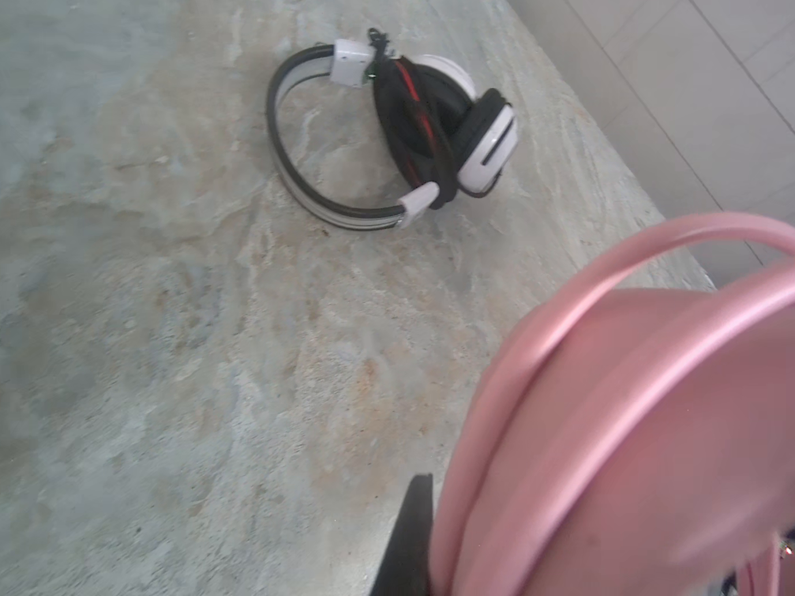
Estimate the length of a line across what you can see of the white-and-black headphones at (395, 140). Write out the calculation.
Physical size ~ 14.7 cm
Endpoints: (361, 43), (421, 211)
Size in the image = sqrt((421 - 361)**2 + (211 - 43)**2) = 178 px
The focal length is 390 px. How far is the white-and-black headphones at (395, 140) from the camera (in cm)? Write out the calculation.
Depth = focal length * physical size / size in the image = 390 * 14.7 / 178 = 32.2 cm
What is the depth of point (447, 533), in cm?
6.8
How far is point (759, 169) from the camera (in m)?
0.577
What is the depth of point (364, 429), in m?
0.288
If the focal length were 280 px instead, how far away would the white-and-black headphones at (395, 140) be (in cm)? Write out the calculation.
Depth = focal length * physical size / size in the image = 280 * 14.7 / 178 = 23.1 cm
